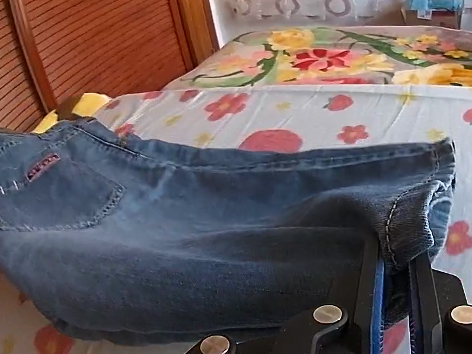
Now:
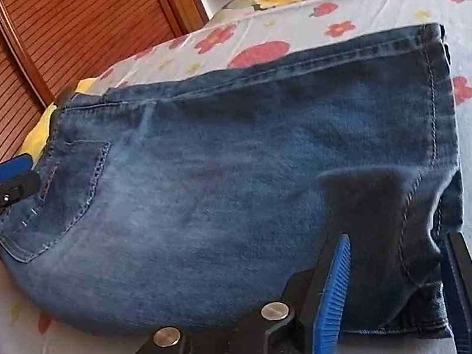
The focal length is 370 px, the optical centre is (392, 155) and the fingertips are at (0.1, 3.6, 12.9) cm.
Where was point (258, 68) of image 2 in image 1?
[279, 157]
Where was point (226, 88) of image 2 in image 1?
[248, 169]
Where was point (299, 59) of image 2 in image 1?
[321, 155]
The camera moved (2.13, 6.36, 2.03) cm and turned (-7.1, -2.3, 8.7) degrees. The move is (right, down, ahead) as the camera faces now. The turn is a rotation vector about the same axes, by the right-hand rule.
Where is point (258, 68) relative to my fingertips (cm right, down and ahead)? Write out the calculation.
Same point in image 1: (279, 157)
Lens distortion: too large to triangulate
Estimated depth ≈ 28.3 cm
Right of the camera ≈ -11.0 cm
Down from the camera ≈ -7.1 cm
From the fingertips = (right, down, depth) − fingertips = (-11.0, -7.1, 28.3) − (0.1, 3.6, 12.9) = (-11.1, -10.7, 15.4) cm
Between the fingers? no
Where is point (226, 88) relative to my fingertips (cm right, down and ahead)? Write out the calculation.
Same point in image 1: (248, 169)
Lens distortion: too large to triangulate
Estimated depth ≈ 27.8 cm
Right of the camera ≈ -13.6 cm
Down from the camera ≈ -5.5 cm
From the fingertips = (right, down, depth) − fingertips = (-13.6, -5.5, 27.8) − (0.1, 3.6, 12.9) = (-13.7, -9.1, 14.9) cm
Between the fingers? no
